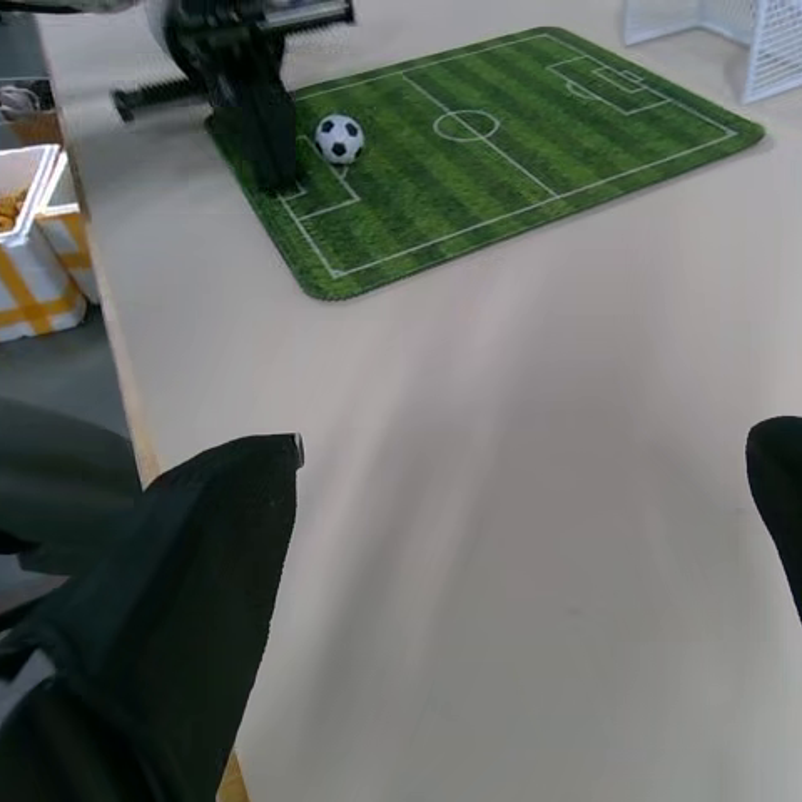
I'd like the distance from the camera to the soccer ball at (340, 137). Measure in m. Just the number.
0.312
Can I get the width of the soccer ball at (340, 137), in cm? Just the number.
2.4
